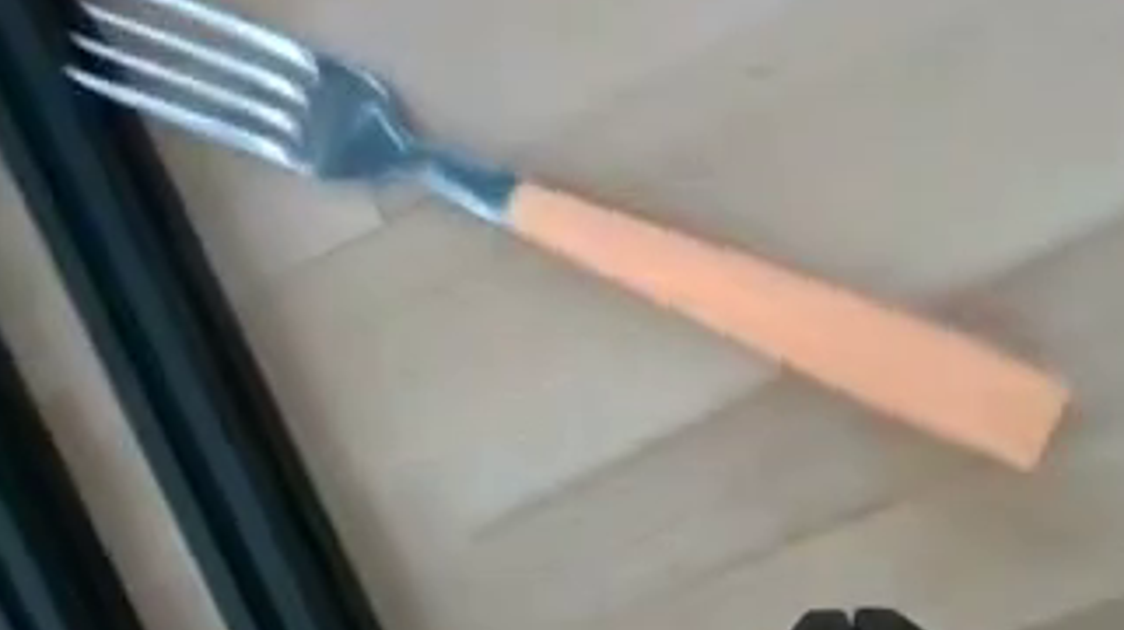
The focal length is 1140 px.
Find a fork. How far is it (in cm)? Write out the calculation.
Pixel: (208, 71)
Edges: (89, 23), (1059, 417)
Size in pixels = √((1059 − 89)² + (417 − 23)²) = 1047 px
True size ≈ 21.2 cm
Distance = focal length × true size / size in pixels = 1140 × 21.2 / 1047 = 23.1 cm
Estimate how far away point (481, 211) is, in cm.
22.6
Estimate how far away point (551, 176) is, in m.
0.223
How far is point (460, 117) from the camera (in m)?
0.225
